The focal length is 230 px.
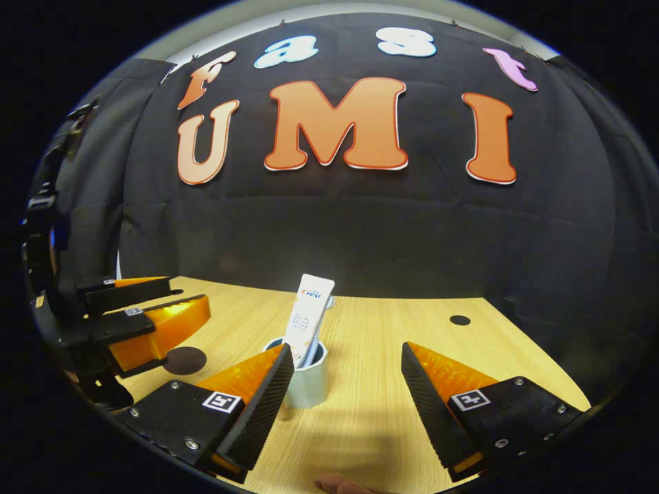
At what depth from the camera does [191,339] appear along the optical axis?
33.9 cm

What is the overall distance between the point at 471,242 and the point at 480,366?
0.355 meters

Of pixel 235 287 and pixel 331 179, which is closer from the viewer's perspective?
pixel 331 179

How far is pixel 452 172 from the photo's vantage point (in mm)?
432

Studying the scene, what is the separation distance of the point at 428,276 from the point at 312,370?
1.456 ft

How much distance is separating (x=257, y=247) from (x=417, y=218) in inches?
17.21

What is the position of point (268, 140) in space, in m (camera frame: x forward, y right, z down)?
(0.488, -0.161, -0.312)

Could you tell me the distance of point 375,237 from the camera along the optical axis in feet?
1.725

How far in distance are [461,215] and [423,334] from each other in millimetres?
332

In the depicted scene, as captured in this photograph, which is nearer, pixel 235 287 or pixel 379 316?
pixel 379 316

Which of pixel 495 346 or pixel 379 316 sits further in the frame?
pixel 379 316

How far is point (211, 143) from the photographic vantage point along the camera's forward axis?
516 millimetres

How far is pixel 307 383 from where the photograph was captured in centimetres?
19.3

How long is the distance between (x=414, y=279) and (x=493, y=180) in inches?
14.58

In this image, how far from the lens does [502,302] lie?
50.3cm

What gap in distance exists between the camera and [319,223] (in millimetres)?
541

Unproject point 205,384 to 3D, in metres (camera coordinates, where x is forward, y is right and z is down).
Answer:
(0.077, -0.066, 0.079)

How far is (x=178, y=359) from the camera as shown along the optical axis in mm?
269

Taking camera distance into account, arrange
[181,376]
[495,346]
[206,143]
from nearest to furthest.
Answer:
1. [181,376]
2. [495,346]
3. [206,143]

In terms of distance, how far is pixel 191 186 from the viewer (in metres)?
0.573

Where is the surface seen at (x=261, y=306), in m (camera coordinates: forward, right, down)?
(0.517, -0.175, 0.169)

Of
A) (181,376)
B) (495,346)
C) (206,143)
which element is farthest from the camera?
(206,143)

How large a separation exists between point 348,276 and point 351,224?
162 mm
